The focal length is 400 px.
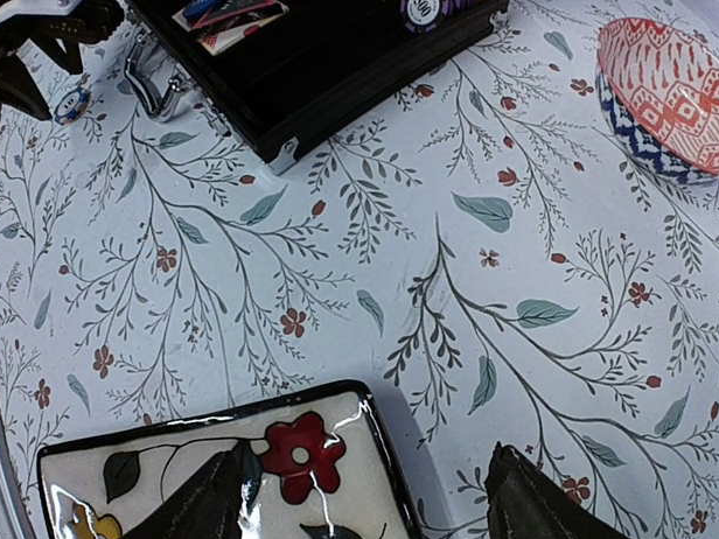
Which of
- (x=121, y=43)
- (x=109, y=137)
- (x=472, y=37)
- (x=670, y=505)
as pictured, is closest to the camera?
(x=670, y=505)

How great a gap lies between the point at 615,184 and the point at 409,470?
19.3 centimetres

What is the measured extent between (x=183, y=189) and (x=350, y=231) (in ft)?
0.364

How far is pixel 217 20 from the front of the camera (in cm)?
22.9

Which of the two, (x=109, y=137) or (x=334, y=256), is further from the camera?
(x=109, y=137)

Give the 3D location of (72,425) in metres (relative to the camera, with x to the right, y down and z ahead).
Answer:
(-0.176, 0.096, 0.188)

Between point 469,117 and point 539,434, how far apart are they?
179mm

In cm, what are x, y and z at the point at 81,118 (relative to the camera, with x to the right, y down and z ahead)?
(-24.3, -13.2, 27.1)

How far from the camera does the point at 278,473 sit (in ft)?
0.526

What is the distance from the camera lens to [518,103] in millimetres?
220

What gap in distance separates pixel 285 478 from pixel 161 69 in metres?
0.310

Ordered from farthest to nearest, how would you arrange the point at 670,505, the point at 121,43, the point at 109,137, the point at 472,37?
the point at 121,43 → the point at 109,137 → the point at 472,37 → the point at 670,505

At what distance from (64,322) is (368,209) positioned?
208mm

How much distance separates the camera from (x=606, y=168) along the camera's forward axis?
200 millimetres

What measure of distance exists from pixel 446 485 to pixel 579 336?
0.096 metres

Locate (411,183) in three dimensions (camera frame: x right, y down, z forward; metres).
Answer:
(0.028, -0.046, 0.210)

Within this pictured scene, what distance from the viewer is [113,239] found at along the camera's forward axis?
0.223 meters

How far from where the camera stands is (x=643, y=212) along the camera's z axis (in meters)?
0.189

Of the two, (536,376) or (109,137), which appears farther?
(109,137)

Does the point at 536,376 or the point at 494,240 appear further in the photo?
the point at 494,240

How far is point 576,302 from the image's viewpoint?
0.589ft

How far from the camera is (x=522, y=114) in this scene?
21.7 centimetres

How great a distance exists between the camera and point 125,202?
0.758 ft
